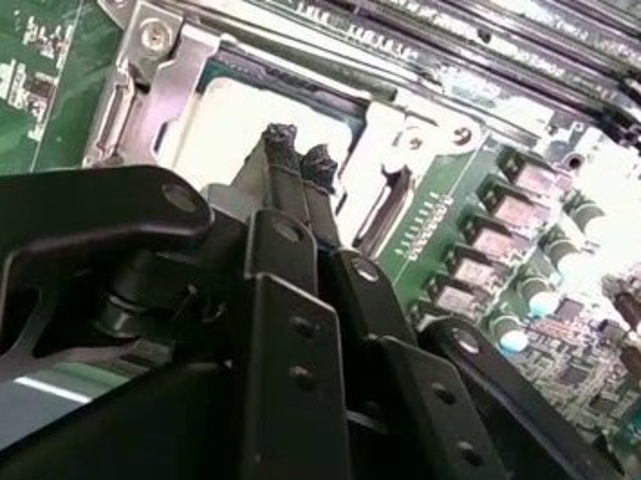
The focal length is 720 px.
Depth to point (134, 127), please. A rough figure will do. 17cm
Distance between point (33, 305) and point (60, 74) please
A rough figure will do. 10cm
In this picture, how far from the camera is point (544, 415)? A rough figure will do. 11cm
